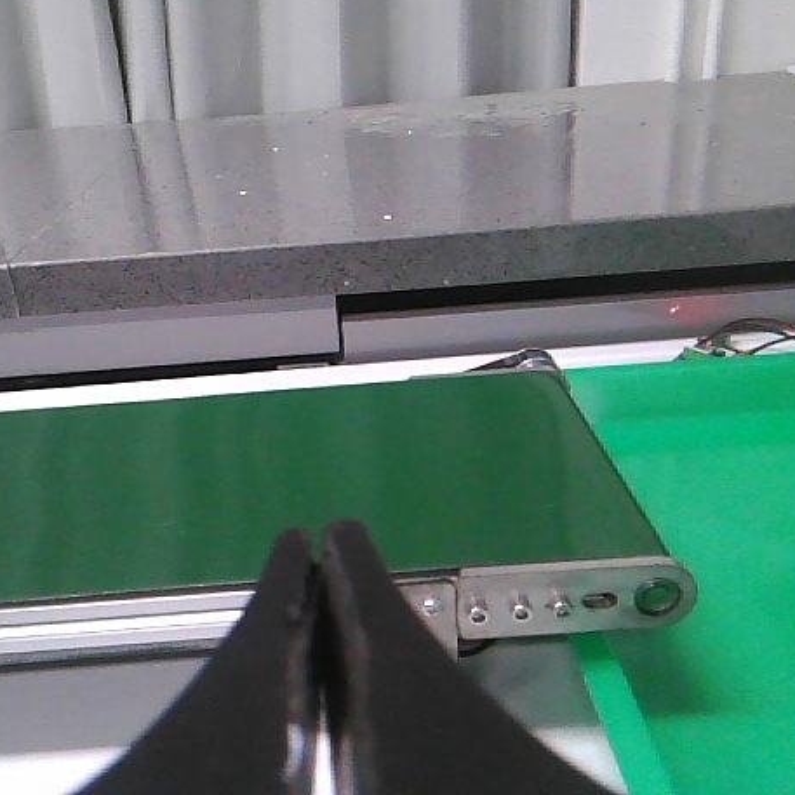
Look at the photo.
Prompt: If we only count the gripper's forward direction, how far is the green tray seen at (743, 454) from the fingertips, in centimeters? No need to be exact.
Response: ~32cm

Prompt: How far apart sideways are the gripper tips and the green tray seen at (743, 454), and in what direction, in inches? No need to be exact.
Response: right by 9in

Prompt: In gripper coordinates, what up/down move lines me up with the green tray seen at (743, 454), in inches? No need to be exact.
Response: down by 6in

